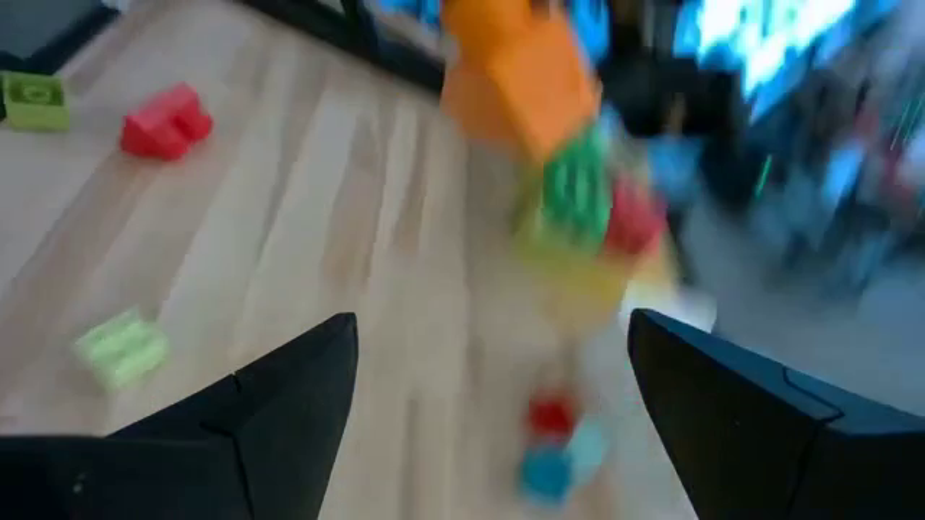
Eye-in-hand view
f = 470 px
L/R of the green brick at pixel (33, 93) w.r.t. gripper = left
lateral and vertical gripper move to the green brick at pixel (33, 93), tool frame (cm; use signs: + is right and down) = (-30.7, -4.9)
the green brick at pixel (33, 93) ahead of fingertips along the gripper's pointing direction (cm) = 24.7
